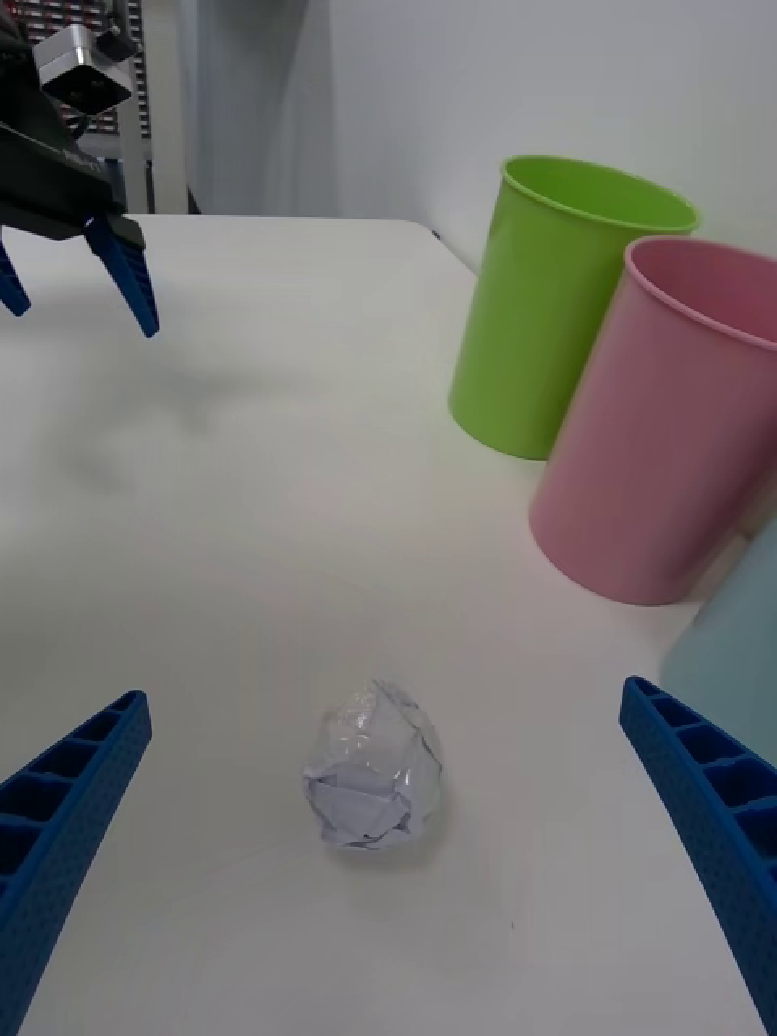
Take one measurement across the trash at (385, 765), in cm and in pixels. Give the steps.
Real span: about 7.0 cm
Edges: (307, 795), (439, 746)
Span in the image = sqrt((439 - 307)^2 + (795 - 746)^2) = 141 px
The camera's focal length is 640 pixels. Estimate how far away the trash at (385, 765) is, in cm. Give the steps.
Depth = focal length * real span / span in the image = 640 * 7.0 / 141 = 31.8 cm
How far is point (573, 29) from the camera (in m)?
0.68
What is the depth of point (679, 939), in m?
0.32
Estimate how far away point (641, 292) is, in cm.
37.3
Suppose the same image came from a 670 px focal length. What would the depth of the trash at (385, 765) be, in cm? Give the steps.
Depth = focal length * real span / span in the image = 670 * 7.0 / 141 = 33.3 cm
